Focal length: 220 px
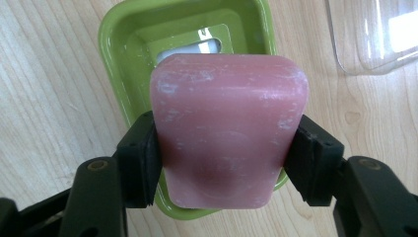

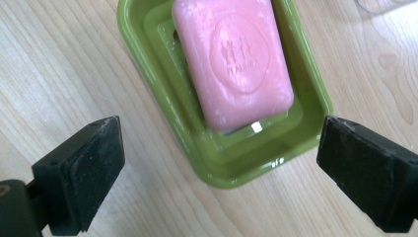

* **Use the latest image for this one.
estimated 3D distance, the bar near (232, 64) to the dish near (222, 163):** 2.5 in.
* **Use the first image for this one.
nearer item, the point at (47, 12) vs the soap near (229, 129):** The soap near (229, 129).
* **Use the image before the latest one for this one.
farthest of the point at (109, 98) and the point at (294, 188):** The point at (294, 188).
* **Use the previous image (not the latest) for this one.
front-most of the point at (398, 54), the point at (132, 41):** The point at (132, 41).
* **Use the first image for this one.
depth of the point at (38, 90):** 5.4 in.
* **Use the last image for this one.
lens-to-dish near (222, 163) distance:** 5.5 in.
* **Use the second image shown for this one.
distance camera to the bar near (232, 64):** 4.4 in.
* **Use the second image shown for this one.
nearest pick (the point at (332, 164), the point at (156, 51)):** The point at (332, 164).
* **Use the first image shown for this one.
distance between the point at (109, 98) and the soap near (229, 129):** 4.2 in.
